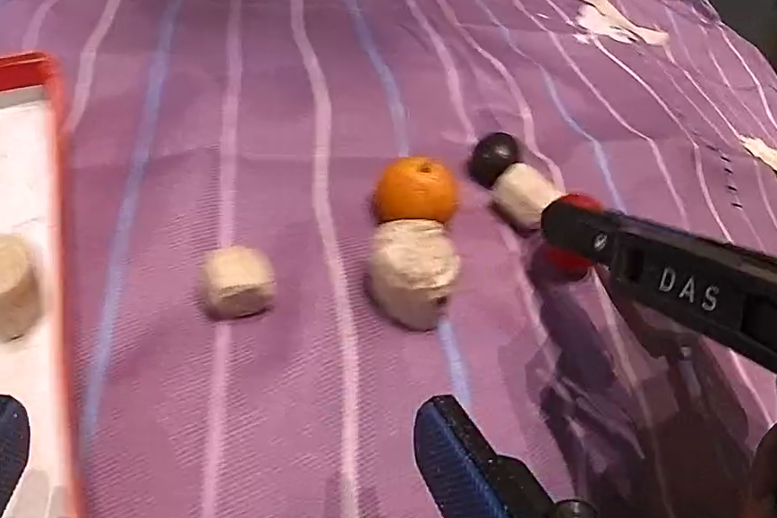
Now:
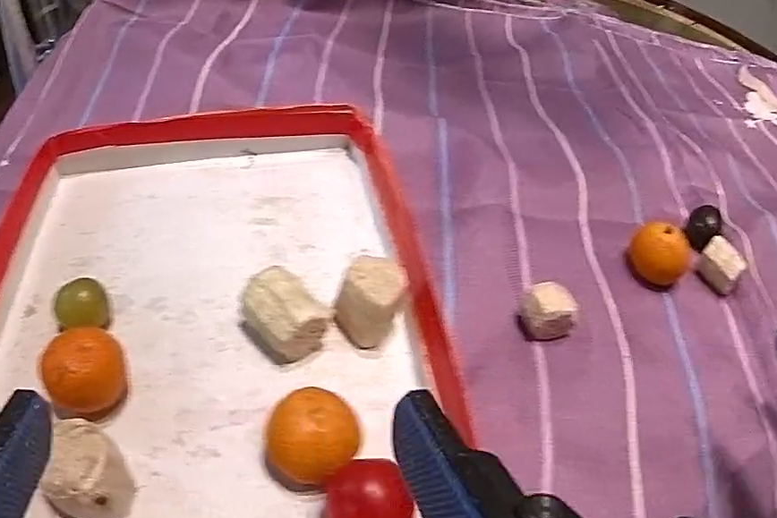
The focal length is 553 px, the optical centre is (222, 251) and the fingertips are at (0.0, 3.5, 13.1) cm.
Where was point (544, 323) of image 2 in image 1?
[224, 299]
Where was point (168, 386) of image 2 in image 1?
out of view
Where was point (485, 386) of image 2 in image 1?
[143, 379]
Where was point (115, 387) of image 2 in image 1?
out of view
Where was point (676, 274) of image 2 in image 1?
[438, 219]
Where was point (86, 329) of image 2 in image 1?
out of view
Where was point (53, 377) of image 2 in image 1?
out of view
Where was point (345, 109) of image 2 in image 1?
[34, 58]
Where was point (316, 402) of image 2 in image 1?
out of view
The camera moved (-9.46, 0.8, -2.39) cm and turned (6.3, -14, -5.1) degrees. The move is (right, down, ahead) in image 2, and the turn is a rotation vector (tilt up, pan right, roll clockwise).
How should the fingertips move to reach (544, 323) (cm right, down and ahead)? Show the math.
Same point in image 1: (224, 299)
Lens distortion: too large to triangulate
Depth by eye ≈ 20.7 cm
Right of the camera ≈ 13.9 cm
Down from the camera ≈ 3.1 cm
Offset = (right, down, depth) - fingertips = (13.9, 3.1, 20.7) - (0.0, 3.5, 13.1) = (13.9, -0.4, 7.6) cm
Would closing now pinch that exact spot? no
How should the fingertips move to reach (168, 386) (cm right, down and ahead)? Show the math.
Same point in image 1: out of view, so can't triangulate
Depth by eye ≈ 22.5 cm
Right of the camera = (x - centre x) * depth / focal length = (168 - 222) * 22.5 / 553 = -2.2 cm
Down from the camera = (y - centre y) * depth / focal length = (386 - 251) * 22.5 / 553 = 5.5 cm
Offset = (right, down, depth) - fingertips = (-2.2, 5.5, 22.5) - (0.0, 3.5, 13.1) = (-2.2, 2.0, 9.4) cm
Would closing now pinch that exact spot? no
